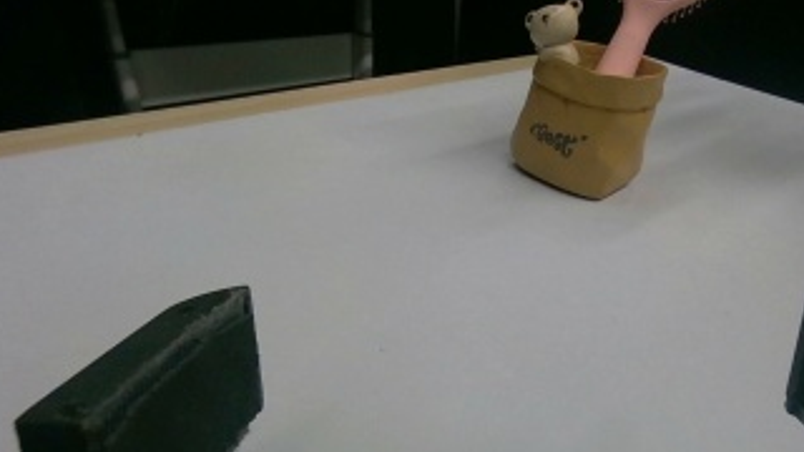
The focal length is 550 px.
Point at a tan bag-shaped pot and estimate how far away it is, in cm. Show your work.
Location: (584, 124)
Edges: (527, 102), (643, 135)
Size in pixels = sqrt((643 - 527)^2 + (135 - 102)^2) = 121 px
Actual size: about 7.2 cm
Depth = focal length * actual size / size in pixels = 550 * 7.2 / 121 = 32.7 cm
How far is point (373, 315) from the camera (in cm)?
22.5
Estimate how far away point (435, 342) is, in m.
0.216
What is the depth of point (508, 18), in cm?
159.3
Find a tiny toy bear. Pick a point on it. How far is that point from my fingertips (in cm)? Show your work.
Where the fingertips would meet: at (524, 302), depth: about 11.2 cm
Tiny toy bear: at (551, 21), depth: about 30.4 cm
Ahead = object depth - fingertip depth = 30.4 - 11.2 = 19.2 cm
Right of the fingertips: about 3.4 cm
Down from the fingertips: about -14.6 cm
Total distance = sqrt(ahead^2 + right^2 + down^2) = sqrt(19.2^2 + 3.4^2 + (-14.6)^2) = 24.4 cm
